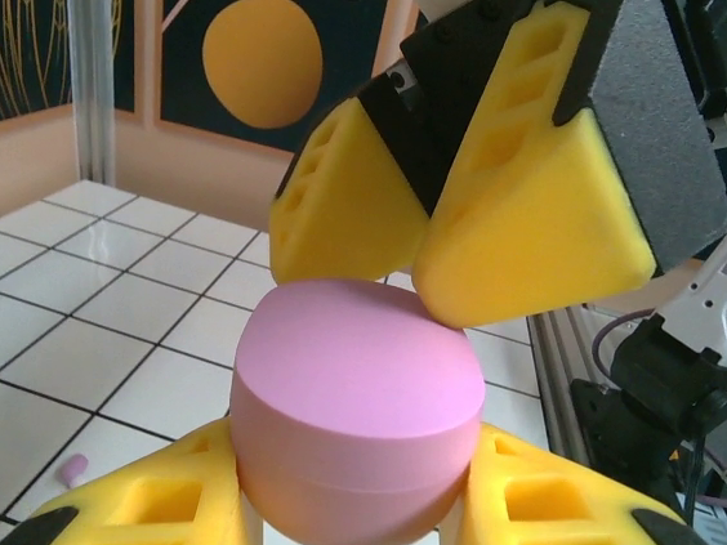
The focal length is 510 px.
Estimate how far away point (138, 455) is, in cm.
39.8
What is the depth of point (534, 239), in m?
0.085
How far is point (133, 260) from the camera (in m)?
0.628
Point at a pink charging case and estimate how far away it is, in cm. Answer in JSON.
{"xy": [360, 396], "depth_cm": 6.8}
